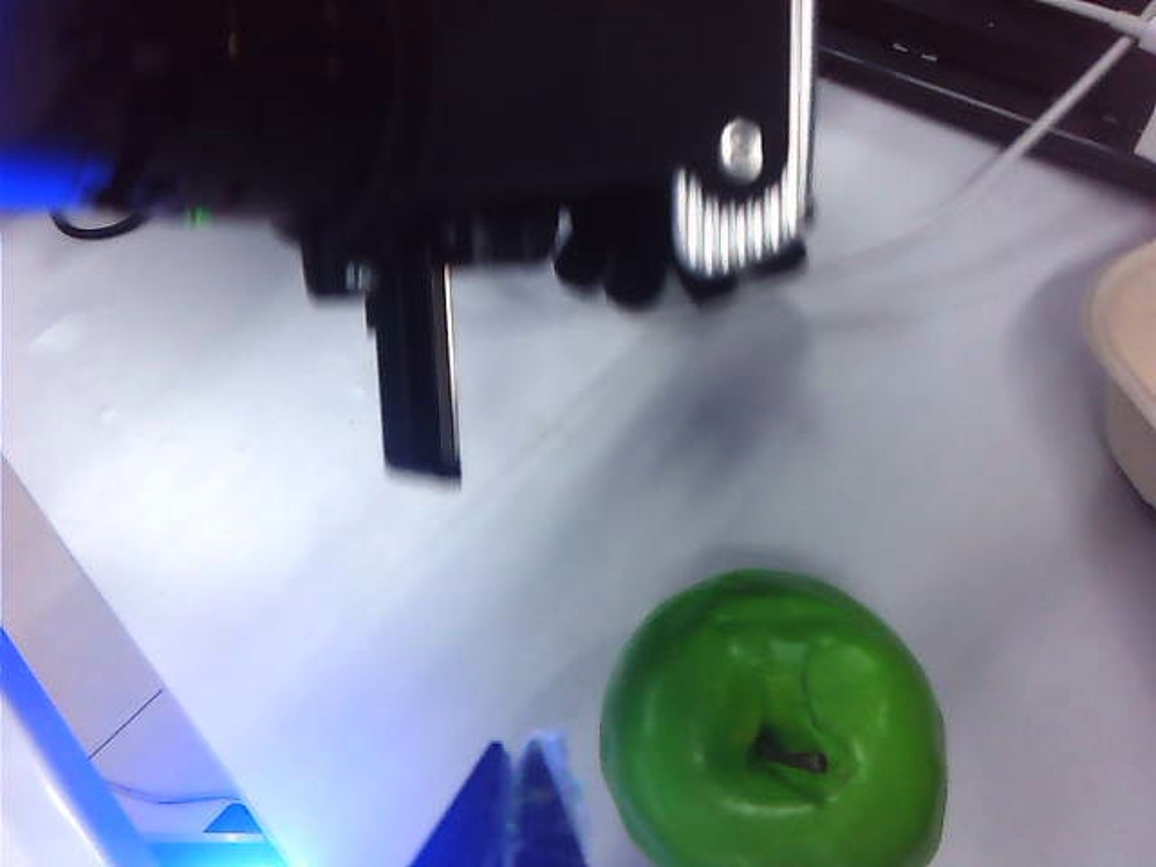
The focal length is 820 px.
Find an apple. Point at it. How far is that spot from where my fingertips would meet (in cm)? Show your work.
Where the fingertips would meet: at (511, 750), depth ≈ 9.6 cm
Apple: at (772, 721), depth ≈ 18.2 cm
Forward = object depth - fingertip depth = 18.2 - 9.6 = 8.6 cm
Right of the fingertips ≈ 4.9 cm
Down from the fingertips ≈ 2.7 cm
Distance = √(forward² + right² + down²) = √(8.6² + 4.9² + 2.7²) = 10.3 cm
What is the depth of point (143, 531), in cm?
29.4
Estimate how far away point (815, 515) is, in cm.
25.7
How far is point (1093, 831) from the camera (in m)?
0.22
